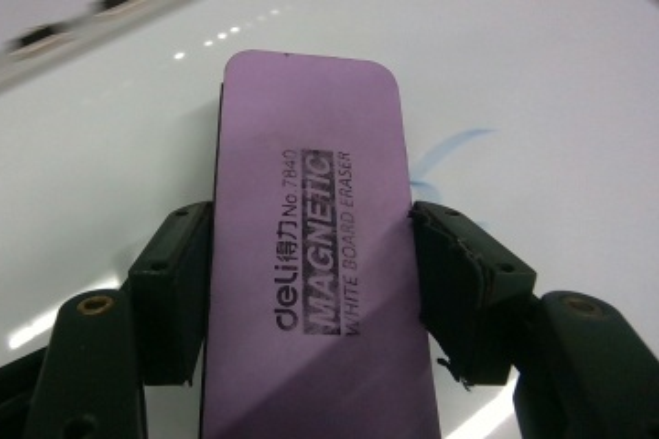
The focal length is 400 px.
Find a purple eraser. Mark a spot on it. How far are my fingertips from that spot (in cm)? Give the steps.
Where the fingertips would meet: pixel (308, 246), depth ~ 11.4 cm
Purple eraser: pixel (319, 359), depth ~ 7.8 cm
Ahead = object depth - fingertip depth = 7.8 - 11.4 = -3.6 cm
Right of the fingertips ~ -0.1 cm
Down from the fingertips ~ 2.0 cm
Total distance = sqrt(ahead**2 + right**2 + down**2) = sqrt((-3.6)**2 + (-0.1)**2 + 2.0**2) = 4.1 cm
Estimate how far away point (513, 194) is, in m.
0.14
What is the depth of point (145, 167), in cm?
13.5
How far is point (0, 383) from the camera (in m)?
0.06
